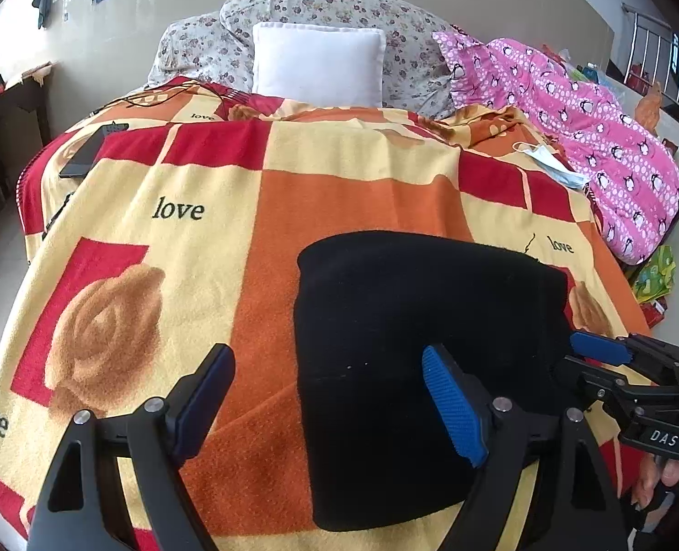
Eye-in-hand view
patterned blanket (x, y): column 356, row 201
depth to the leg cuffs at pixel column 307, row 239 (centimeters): Leg cuffs not visible.
